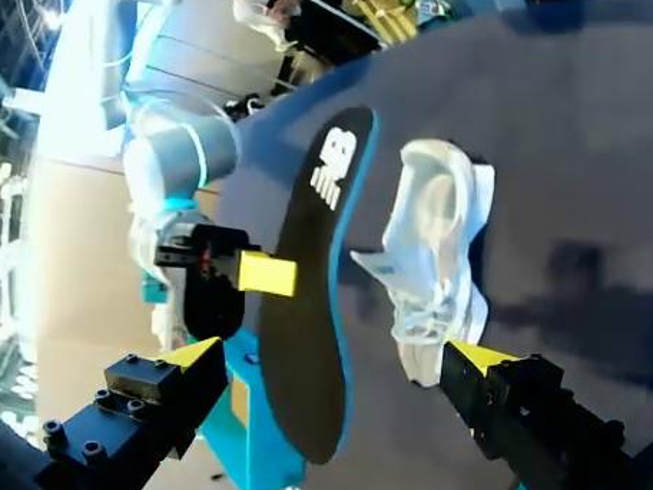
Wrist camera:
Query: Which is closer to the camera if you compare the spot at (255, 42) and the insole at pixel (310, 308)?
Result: insole at pixel (310, 308)
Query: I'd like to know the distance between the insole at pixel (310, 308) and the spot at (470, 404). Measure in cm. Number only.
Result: 11.7
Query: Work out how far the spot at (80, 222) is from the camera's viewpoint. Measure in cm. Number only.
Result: 174.0
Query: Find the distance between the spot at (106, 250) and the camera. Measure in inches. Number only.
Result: 76.1
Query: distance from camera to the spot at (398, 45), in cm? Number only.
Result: 46.5
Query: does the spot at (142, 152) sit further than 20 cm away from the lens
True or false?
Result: true
